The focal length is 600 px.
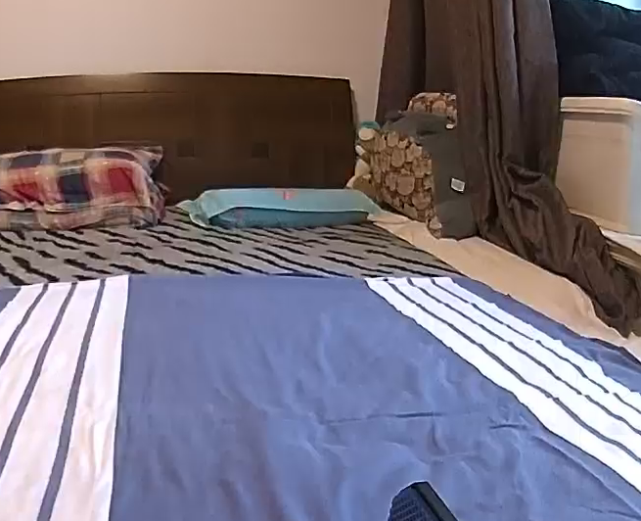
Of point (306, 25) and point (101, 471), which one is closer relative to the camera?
point (101, 471)

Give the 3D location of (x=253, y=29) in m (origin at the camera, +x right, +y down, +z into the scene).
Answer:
(-0.203, -0.853, 2.121)

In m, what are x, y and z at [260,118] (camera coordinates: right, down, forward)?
(-0.197, -0.509, 2.123)

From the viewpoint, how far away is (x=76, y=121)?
1.951m

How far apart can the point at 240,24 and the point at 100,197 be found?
0.897 metres

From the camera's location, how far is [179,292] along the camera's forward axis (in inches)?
39.02

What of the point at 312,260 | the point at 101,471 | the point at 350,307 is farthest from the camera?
the point at 312,260

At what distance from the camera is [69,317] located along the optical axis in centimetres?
83.0

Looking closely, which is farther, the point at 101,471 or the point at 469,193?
the point at 469,193

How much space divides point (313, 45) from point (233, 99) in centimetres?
38.7

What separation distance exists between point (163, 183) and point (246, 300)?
3.907 ft

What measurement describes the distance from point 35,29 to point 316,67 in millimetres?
1043

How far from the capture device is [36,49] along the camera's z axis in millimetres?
1926

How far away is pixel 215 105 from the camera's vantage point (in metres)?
2.078

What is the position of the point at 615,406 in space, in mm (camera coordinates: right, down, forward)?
(373, 160, 664)

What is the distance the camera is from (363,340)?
0.841 metres

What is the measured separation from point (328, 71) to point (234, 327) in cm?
161.2

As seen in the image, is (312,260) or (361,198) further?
(361,198)

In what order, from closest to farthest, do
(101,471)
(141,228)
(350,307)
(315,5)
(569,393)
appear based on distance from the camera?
(101,471), (569,393), (350,307), (141,228), (315,5)

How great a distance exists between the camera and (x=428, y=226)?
179.2cm

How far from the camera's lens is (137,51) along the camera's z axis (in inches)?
79.82

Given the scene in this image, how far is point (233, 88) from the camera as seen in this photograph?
209.2 centimetres

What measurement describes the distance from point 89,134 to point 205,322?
139.3 centimetres
